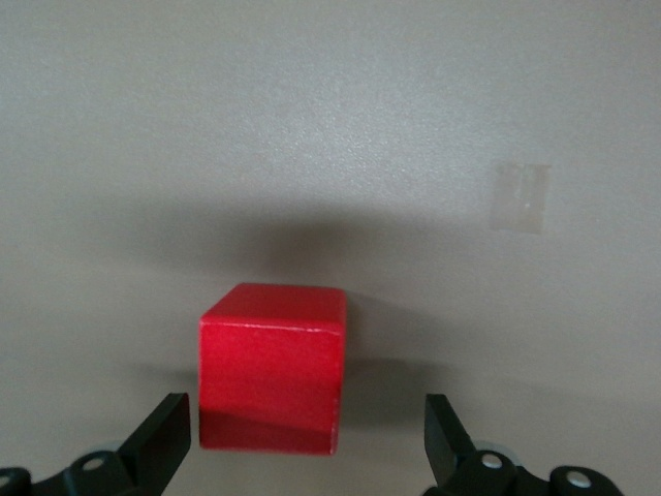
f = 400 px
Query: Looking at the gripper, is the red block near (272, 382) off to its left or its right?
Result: Left.
